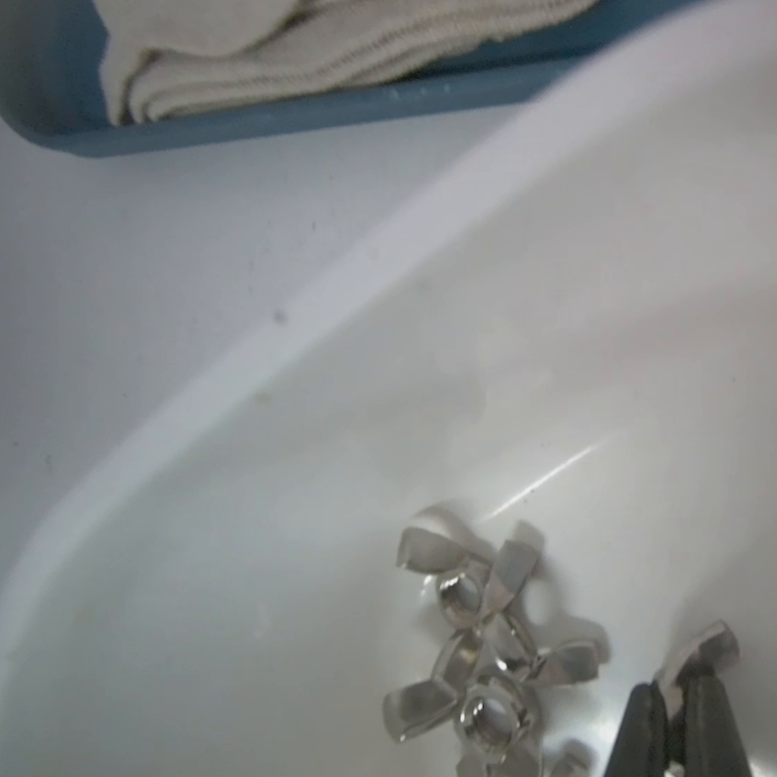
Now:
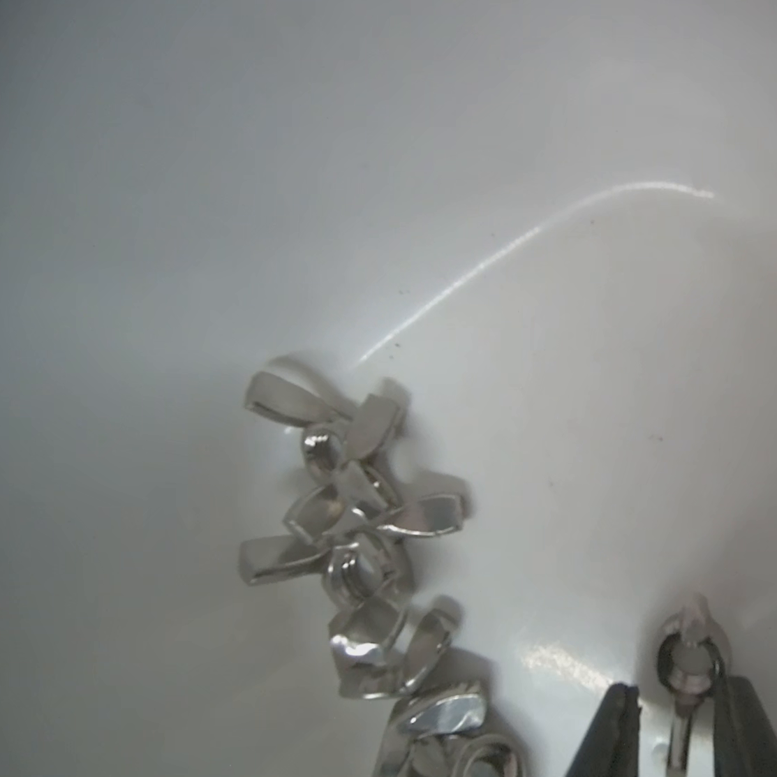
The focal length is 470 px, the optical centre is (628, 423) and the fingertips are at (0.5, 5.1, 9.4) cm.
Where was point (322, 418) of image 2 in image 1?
[459, 563]
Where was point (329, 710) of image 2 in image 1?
out of view
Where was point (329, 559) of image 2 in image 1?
[462, 704]
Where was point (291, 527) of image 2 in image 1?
[434, 680]
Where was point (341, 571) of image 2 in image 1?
[472, 715]
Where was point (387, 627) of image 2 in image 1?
out of view
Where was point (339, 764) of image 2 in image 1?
out of view
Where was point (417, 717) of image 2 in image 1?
out of view
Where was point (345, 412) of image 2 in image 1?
[482, 556]
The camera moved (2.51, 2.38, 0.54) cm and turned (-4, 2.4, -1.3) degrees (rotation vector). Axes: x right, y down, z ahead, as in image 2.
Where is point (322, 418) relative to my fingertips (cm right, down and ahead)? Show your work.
Match in image 1: (459, 563)
Lens distortion: small
With the camera's turn undone = (459, 563) rotated by (4, -2.4, 1.3) degrees = (437, 526)
Disparity in x = 437 - 322 = 115 px
Pixels from centre = 437 - 628 = -191 px
Depth = (focal length × move right - pixels from centre × move ahead) / disparity = (470 × 2.51 - (-191) × 0.54) / 115 = (1179.7 - (-103.14)) / 115 = 1282.84 / 115 = 11.2 cm
Right of the camera = (x - centre x) × depth / focal length = (322 - 628) × 11.2 / 470 = -7.3 cm
Down from the camera = (y - centre y) × depth / focal length = (418 - 423) × 11.2 / 470 = -0.1 cm
Offset = (right, down, depth) - fingertips = (-7.3, -0.1, 11.2) - (0.5, 5.1, 9.4) = (-7.8, -5.2, 1.8) cm
Between the fingers? no
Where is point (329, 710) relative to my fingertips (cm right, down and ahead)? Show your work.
Match in image 1: out of view, so can't triangulate
Depth by eye ≈ 11.2 cm
Right of the camera ≈ -7.2 cm
Down from the camera ≈ 6.4 cm
Offset = (right, down, depth) - fingertips = (-7.2, 6.4, 11.2) - (0.5, 5.1, 9.4) = (-7.7, 1.3, 1.8) cm
Between the fingers? no
